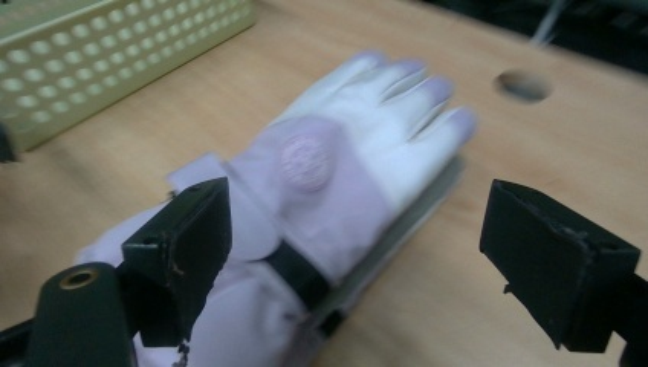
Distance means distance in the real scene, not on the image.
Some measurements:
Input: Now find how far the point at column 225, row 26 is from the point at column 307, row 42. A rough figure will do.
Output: 4 in or so.
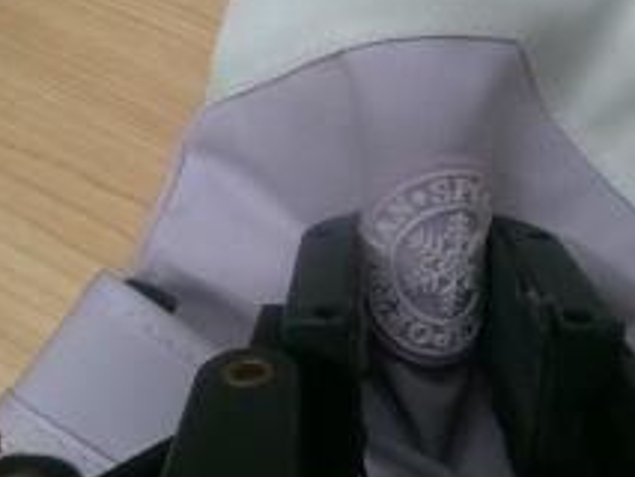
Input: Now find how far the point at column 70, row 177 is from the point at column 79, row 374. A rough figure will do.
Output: 5 in or so.
